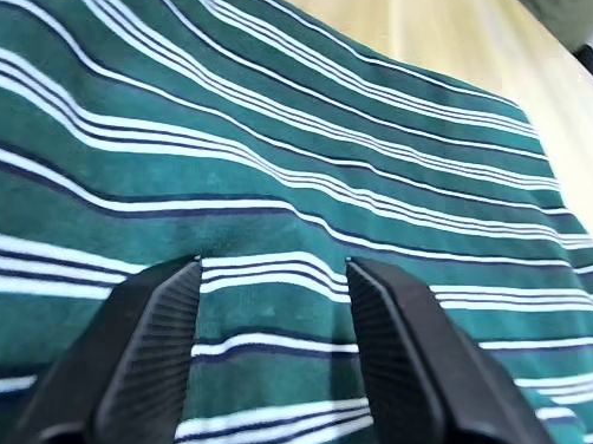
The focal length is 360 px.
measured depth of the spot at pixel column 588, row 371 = 161 mm.
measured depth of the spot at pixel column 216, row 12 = 154 mm.
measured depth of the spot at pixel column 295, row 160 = 144 mm.
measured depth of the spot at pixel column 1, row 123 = 75 mm.
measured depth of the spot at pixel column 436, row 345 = 62 mm.
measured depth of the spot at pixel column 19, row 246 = 73 mm.
